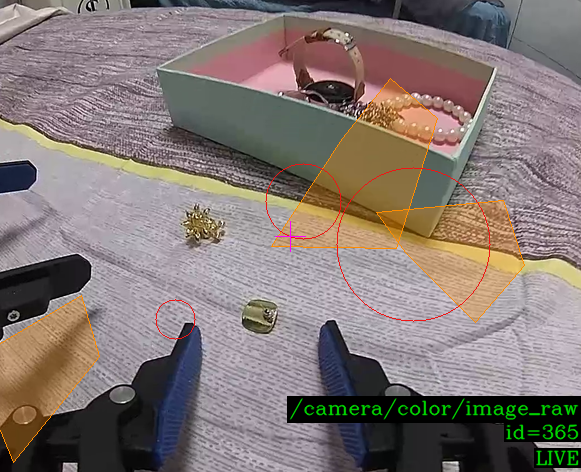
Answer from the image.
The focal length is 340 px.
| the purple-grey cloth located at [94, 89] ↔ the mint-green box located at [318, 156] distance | 0.263 meters |
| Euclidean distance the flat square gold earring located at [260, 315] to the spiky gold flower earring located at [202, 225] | 0.055 meters |
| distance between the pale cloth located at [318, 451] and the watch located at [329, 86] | 0.238 meters |
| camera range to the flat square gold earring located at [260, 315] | 0.133 meters |
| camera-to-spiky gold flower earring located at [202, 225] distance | 0.161 meters |
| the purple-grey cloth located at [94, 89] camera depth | 0.284 meters |
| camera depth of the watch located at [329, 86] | 0.245 meters |
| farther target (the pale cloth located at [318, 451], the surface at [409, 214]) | the surface at [409, 214] |
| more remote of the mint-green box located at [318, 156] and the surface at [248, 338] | the mint-green box located at [318, 156] |
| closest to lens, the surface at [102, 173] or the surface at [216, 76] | the surface at [102, 173] |
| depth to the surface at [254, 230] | 0.163 meters |
